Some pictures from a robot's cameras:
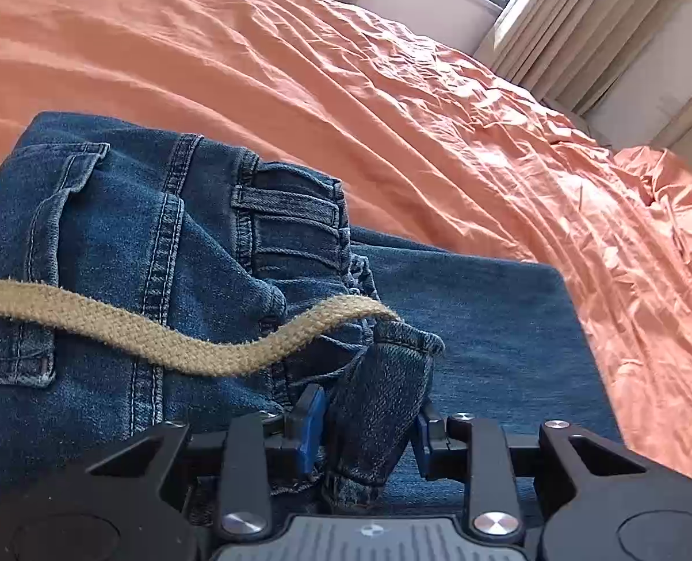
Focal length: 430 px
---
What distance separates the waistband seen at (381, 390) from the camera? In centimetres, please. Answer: 11.9 cm
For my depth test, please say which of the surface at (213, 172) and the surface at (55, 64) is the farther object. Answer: the surface at (55, 64)
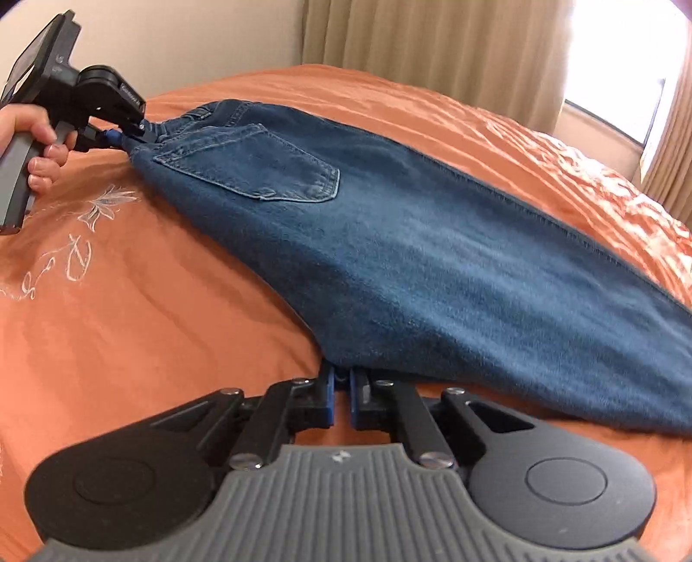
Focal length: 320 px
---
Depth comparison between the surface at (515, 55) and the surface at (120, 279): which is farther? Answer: the surface at (515, 55)
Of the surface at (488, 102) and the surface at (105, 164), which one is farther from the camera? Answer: the surface at (488, 102)
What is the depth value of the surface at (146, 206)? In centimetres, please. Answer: 22.6 cm
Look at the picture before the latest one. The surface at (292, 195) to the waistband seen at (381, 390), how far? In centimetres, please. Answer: 10.8 cm
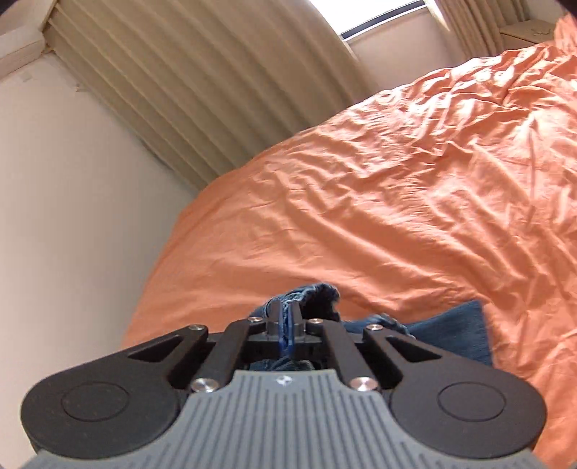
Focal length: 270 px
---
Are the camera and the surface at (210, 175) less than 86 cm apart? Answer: no
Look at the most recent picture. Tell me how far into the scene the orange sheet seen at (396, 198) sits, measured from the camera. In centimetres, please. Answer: 46.5 cm
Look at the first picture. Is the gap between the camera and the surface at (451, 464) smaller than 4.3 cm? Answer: no
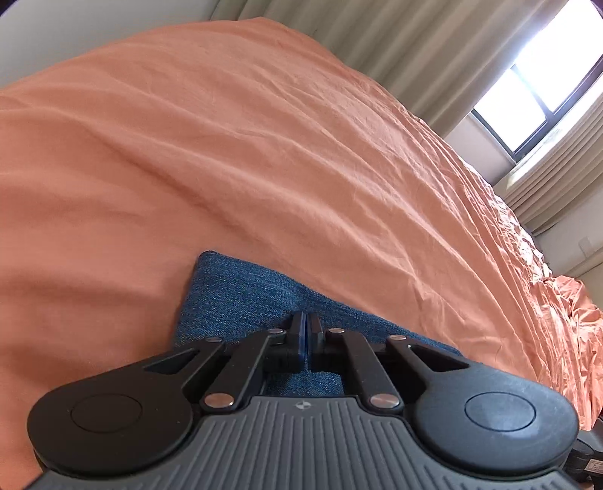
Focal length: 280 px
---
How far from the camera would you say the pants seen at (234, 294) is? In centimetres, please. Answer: 13.6 cm
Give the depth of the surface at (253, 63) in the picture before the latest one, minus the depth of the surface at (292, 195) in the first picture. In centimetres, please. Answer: 98.4 cm
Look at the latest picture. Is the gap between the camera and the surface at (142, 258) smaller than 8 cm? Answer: no
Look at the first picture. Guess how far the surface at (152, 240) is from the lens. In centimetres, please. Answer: 15.3 cm
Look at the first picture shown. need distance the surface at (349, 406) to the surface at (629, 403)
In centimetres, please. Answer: 33.2 cm
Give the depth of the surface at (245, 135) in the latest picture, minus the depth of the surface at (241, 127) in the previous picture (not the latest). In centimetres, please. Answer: -124.2 cm
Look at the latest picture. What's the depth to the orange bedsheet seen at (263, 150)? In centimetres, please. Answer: 24.1 cm
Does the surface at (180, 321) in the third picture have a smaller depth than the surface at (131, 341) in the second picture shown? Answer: no
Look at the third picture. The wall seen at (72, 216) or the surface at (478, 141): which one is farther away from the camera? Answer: the wall seen at (72, 216)
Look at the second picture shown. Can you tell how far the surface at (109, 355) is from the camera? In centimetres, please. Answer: 13.2 cm
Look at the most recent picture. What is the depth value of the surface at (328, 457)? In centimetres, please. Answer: 4.3 cm
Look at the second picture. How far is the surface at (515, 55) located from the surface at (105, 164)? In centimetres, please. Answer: 155.8 cm
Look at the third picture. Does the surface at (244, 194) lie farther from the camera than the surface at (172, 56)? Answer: no
